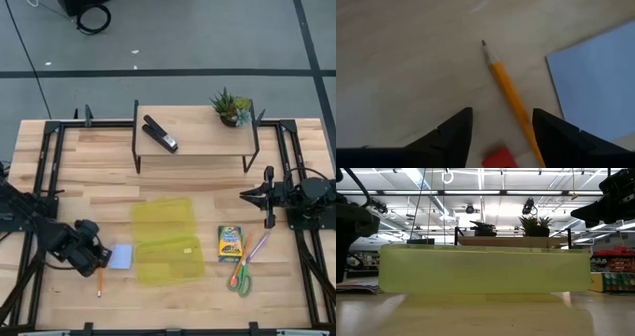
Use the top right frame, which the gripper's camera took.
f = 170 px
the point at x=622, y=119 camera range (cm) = 12.7
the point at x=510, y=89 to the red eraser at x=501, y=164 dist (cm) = 5.2
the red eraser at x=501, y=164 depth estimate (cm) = 11.2
